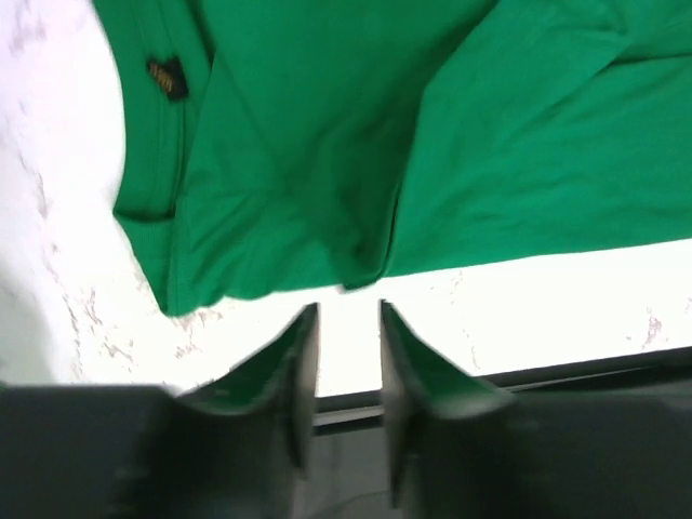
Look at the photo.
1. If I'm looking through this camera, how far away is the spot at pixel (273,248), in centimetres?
22.5
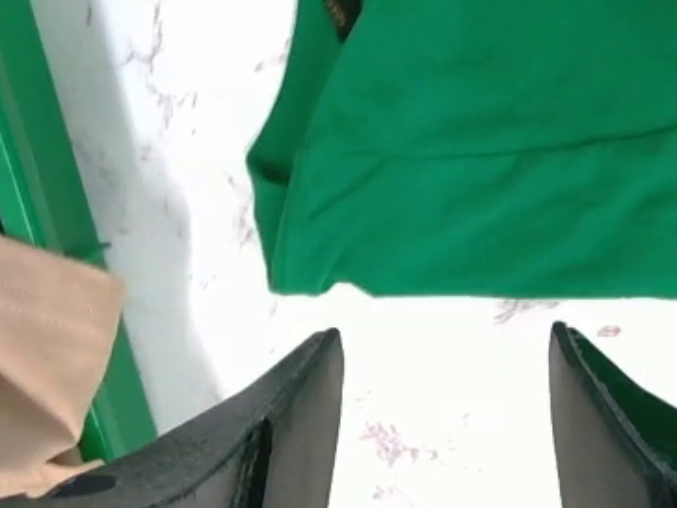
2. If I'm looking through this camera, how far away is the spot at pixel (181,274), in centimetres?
32.2
